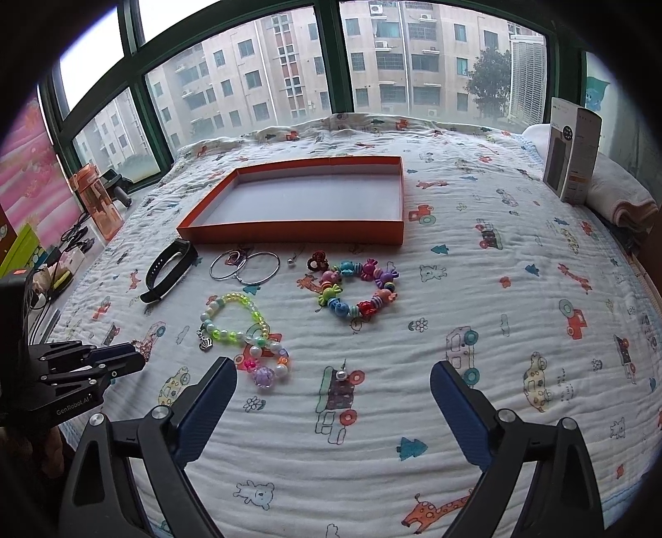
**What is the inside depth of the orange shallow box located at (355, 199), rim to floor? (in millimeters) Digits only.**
27

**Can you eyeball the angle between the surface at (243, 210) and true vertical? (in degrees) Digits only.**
89

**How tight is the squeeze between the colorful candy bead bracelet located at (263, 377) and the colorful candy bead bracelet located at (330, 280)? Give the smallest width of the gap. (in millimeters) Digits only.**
47

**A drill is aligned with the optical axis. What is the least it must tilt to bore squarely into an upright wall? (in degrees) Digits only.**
43

